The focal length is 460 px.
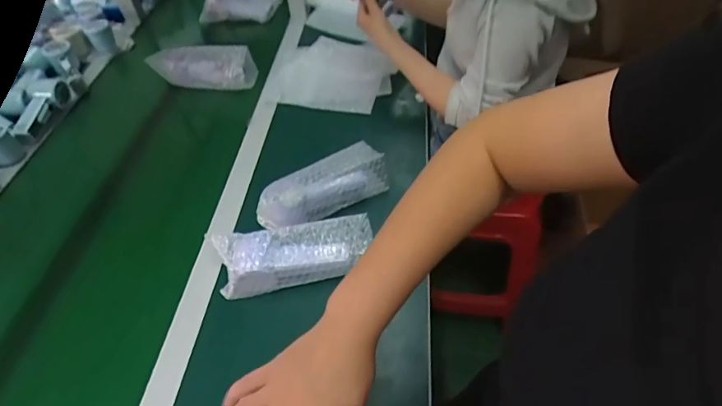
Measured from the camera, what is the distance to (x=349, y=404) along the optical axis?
13.50 inches

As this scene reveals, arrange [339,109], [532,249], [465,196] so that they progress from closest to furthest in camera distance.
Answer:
[465,196] < [339,109] < [532,249]

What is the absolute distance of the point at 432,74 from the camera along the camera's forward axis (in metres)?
0.830

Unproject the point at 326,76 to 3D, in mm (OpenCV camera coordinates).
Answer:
(-72, -262, 951)

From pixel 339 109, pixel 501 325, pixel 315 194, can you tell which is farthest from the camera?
pixel 501 325

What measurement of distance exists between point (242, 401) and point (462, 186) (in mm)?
240

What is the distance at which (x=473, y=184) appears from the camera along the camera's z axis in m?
0.362

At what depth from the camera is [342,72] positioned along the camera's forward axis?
93.7 cm

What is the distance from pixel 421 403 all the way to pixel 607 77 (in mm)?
406

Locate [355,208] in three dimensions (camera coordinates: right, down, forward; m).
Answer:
(-0.008, 0.008, 0.727)

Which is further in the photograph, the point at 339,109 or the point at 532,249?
the point at 532,249

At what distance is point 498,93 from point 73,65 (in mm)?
926

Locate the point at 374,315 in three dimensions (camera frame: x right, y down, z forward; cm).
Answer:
(1.1, 8.9, 36.5)

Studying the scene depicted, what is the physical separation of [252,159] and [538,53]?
52.0 cm

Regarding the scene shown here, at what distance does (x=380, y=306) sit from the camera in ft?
1.206

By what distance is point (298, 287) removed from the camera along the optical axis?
2.030 feet

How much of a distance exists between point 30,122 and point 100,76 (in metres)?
0.274

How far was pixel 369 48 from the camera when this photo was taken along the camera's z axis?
97.9 centimetres

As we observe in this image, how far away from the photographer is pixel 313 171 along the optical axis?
68.2 centimetres

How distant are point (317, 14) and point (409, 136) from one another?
497 mm

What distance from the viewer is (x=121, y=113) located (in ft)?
3.845

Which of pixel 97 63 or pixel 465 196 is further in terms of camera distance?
pixel 97 63
